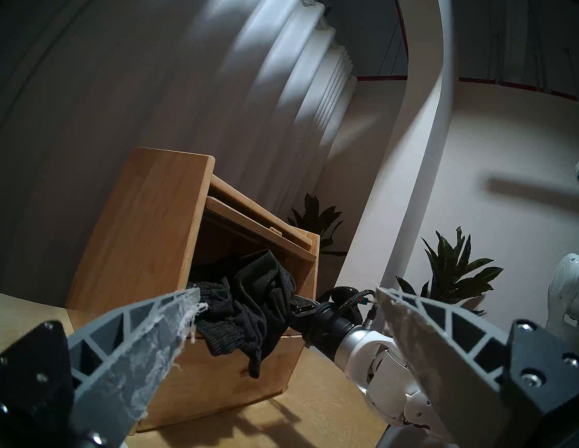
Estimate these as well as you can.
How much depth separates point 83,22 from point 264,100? 81cm
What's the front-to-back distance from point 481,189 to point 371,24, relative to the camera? 128cm
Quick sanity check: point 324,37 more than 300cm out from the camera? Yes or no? No
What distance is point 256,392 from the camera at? 48cm
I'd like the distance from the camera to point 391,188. 129cm
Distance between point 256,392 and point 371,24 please 395cm
